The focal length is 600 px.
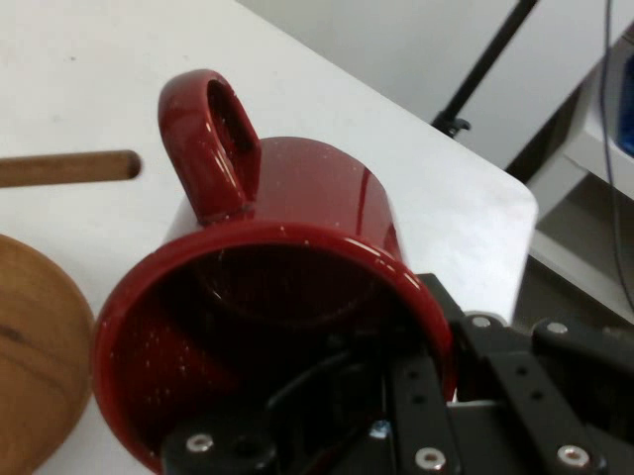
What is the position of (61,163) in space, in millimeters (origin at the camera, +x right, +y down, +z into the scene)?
(-73, -21, 173)

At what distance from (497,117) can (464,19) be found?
147 mm

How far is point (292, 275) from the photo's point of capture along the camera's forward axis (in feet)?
0.745

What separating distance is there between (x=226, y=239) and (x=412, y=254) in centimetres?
33.4

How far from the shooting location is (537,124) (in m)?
0.870

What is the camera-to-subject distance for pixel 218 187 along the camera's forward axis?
0.140 m

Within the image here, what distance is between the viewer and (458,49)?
856mm

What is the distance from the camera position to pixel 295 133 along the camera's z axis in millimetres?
491

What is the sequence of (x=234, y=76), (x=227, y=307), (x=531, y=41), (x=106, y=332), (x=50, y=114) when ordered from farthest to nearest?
(x=531, y=41)
(x=234, y=76)
(x=50, y=114)
(x=227, y=307)
(x=106, y=332)

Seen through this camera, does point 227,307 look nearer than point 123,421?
No

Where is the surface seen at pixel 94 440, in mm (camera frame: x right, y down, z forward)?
(-105, 97, 286)

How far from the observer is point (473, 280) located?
1.506 ft

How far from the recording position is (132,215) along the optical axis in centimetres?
37.9

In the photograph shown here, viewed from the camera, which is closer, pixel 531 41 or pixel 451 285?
pixel 451 285

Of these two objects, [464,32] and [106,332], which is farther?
[464,32]

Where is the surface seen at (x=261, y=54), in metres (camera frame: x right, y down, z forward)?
(-0.051, -0.165, 0.543)

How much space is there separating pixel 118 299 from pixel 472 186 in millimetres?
447

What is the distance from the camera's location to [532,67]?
811 mm

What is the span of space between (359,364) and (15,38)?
0.411 metres

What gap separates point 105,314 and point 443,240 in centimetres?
36.9

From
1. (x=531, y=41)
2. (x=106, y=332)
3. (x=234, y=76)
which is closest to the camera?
(x=106, y=332)

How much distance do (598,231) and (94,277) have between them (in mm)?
1478

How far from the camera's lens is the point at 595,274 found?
56.14 inches
